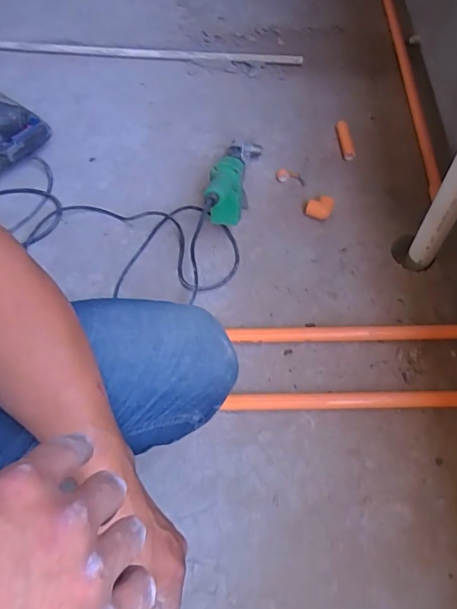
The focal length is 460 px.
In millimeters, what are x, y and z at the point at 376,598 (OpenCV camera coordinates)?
(203, 394, 648)

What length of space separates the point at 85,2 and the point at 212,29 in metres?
0.434

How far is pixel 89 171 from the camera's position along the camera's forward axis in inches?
41.36

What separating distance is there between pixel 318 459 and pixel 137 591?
55.5 centimetres

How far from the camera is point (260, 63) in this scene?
3.786 feet

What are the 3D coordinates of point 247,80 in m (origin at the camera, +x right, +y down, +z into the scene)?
(0.050, -0.599, 1.163)

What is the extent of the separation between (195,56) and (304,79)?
0.988 ft

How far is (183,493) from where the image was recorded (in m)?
0.727

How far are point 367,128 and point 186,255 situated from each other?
0.545 meters

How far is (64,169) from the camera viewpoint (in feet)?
3.468

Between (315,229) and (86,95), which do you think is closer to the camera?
(315,229)

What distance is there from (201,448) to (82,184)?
0.633 meters

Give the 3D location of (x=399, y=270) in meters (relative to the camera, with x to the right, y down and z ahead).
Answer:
(0.337, -0.069, 0.873)

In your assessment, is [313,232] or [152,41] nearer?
[313,232]

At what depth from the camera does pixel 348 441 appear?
2.439ft

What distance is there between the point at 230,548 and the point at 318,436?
0.665ft

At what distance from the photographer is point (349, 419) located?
0.753m

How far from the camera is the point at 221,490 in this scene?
0.729m

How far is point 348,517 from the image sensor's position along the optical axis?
70.0 centimetres

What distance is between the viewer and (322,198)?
3.054 feet

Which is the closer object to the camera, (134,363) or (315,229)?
(134,363)

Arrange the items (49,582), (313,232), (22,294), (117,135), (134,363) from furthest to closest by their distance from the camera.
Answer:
(117,135), (313,232), (134,363), (22,294), (49,582)

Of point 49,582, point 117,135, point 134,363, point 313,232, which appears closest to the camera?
point 49,582
